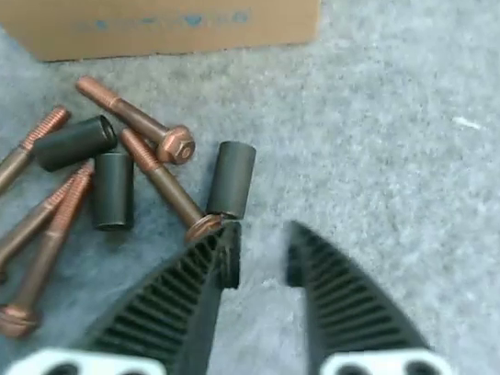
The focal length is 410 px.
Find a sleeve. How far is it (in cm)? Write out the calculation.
Location: (232, 178)
Edge pixels: (224, 216), (239, 142)
Size in the image = √((239 − 224)² + (216 − 142)²) = 76 px
Actual size ≈ 3.4 cm
Depth = focal length × actual size / size in the image = 410 × 3.4 / 76 = 18.3 cm
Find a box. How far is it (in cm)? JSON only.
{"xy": [152, 9], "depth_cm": 18.9}
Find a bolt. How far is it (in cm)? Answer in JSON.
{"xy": [164, 184], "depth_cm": 19.4}
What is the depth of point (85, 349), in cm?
7.6
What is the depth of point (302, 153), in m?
0.203
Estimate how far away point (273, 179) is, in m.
0.200
